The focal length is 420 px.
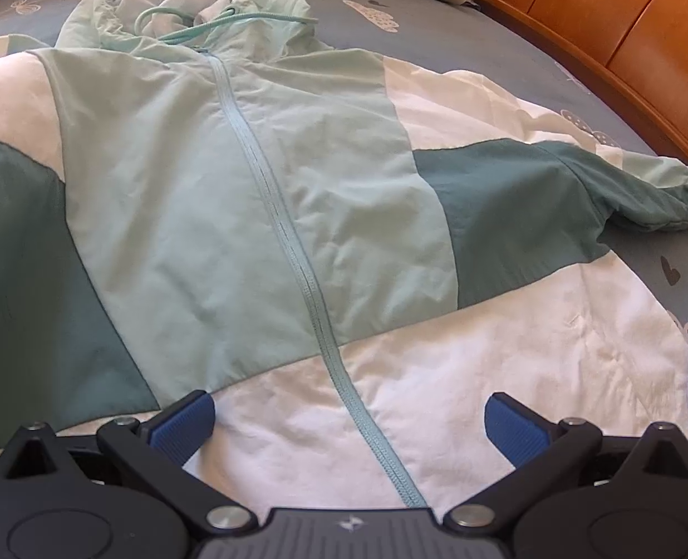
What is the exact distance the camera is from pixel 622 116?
684mm

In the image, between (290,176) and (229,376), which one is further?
(290,176)

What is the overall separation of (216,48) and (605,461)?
1.171 feet

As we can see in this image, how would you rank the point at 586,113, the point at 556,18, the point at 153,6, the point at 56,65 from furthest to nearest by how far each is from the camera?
the point at 556,18, the point at 586,113, the point at 153,6, the point at 56,65

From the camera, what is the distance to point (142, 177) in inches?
7.94

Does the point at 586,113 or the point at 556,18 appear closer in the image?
the point at 586,113

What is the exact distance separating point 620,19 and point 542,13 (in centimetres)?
21.0

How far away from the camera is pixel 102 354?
139 mm

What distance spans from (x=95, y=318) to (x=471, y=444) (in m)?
0.166

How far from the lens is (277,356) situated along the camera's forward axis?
0.163 meters

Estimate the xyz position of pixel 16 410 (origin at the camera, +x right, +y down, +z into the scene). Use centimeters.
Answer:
(-12.1, 4.6, 11.2)

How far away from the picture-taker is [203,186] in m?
0.205

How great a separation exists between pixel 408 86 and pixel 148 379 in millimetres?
327

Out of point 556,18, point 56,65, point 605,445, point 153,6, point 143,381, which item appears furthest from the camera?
point 556,18

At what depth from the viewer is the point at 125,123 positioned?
0.217 m

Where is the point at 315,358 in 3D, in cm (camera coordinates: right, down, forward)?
(-1.2, 3.2, 16.9)

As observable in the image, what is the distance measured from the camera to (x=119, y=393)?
0.437ft

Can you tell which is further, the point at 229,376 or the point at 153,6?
the point at 153,6

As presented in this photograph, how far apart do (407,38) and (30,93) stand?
0.491m

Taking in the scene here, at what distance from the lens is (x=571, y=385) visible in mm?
200

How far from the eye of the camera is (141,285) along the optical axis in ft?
0.535

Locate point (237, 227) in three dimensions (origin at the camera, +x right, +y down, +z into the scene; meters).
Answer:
(-0.050, -0.025, 0.192)

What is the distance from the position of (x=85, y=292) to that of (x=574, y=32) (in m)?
1.039
